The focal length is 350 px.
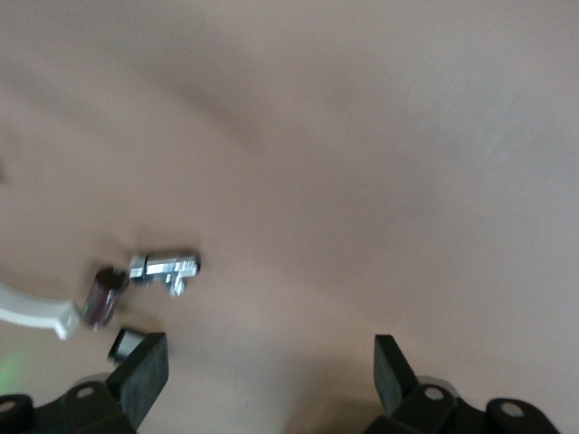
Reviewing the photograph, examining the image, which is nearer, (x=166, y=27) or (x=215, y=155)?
(x=166, y=27)

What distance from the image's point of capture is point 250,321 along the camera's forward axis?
0.369m

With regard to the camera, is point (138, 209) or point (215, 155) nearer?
point (215, 155)

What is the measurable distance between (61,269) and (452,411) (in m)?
0.353

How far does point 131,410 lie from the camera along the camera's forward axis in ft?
0.398

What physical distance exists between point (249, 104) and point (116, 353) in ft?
0.959

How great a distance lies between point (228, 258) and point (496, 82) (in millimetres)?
245

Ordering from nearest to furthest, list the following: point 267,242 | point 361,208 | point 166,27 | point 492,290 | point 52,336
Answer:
point 166,27, point 361,208, point 267,242, point 492,290, point 52,336

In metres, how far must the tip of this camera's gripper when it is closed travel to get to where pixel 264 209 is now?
0.143

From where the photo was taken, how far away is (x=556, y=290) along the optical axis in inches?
13.28

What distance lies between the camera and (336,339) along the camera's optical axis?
0.385 m

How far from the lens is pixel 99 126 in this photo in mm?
248

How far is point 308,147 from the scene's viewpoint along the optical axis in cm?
25.6

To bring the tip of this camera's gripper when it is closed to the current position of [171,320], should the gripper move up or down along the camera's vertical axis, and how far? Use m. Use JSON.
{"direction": "down", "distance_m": 0.043}

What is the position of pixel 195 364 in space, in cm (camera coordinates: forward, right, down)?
(41.7, -11.5, 17.2)

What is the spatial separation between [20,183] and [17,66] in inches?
3.74

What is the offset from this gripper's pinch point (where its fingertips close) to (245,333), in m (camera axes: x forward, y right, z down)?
(0.217, -0.041, 0.060)

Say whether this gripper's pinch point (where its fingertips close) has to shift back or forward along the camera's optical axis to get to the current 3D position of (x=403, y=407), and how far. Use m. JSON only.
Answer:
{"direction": "back", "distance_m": 0.065}

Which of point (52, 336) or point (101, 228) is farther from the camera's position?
point (52, 336)

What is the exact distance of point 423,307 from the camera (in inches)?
13.93

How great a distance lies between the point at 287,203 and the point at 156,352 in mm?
166

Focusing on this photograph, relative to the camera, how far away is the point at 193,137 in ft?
0.827

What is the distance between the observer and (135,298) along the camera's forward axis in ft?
1.153

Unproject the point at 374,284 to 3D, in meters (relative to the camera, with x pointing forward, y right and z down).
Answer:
(0.335, 0.078, 0.061)

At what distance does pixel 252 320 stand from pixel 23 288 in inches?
9.06

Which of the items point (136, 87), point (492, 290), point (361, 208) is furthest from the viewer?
point (492, 290)

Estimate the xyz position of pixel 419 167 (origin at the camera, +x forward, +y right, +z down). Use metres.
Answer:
(0.264, 0.096, -0.040)
